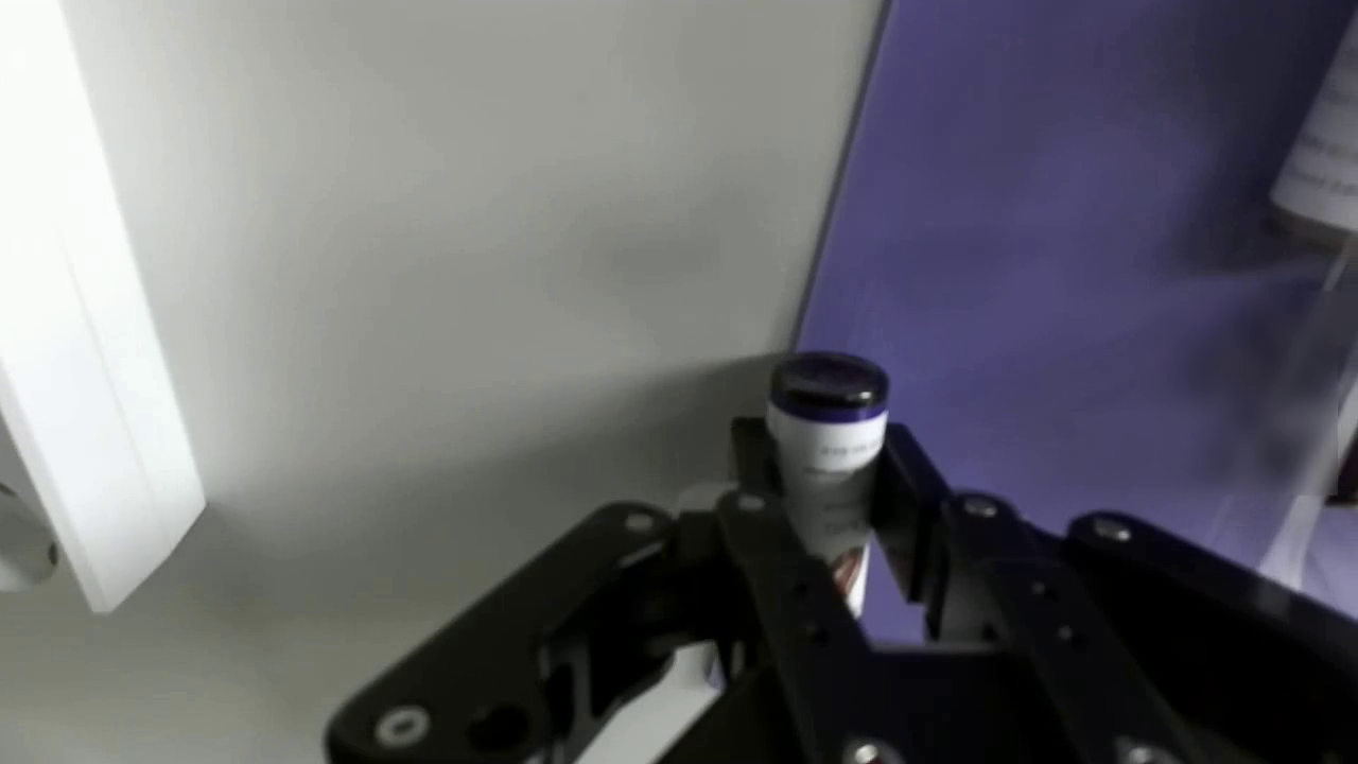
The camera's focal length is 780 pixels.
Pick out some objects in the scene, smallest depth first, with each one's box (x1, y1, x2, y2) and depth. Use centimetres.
purple mat: [799, 0, 1354, 566]; 15.2 cm
white plastic block: [0, 0, 205, 611]; 16.5 cm

